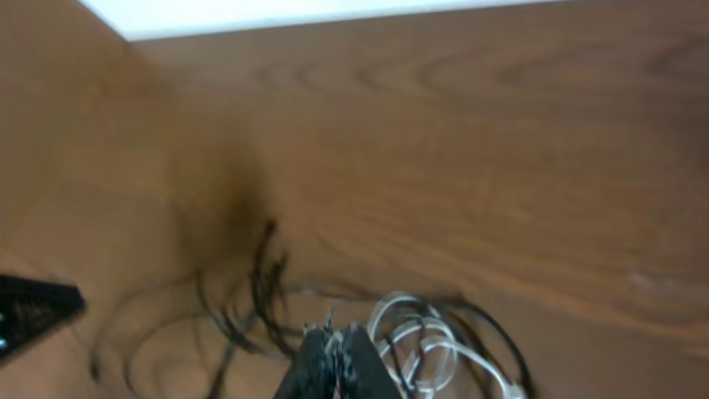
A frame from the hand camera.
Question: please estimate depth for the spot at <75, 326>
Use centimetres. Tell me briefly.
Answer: Roughly 65.9cm from the viewpoint.

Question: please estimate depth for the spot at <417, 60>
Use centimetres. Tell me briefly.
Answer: Roughly 56.6cm from the viewpoint.

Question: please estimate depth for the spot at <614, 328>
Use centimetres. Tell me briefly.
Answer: Roughly 35.6cm from the viewpoint.

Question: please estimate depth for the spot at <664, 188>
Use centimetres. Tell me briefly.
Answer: Roughly 38.4cm from the viewpoint.

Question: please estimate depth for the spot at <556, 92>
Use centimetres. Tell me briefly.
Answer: Roughly 46.4cm from the viewpoint.

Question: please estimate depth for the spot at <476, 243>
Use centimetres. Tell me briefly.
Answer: Roughly 43.4cm from the viewpoint.

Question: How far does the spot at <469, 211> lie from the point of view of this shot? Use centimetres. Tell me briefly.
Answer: Depth: 45.2cm.

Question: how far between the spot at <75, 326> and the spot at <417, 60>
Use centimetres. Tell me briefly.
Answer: Approximately 65.7cm.

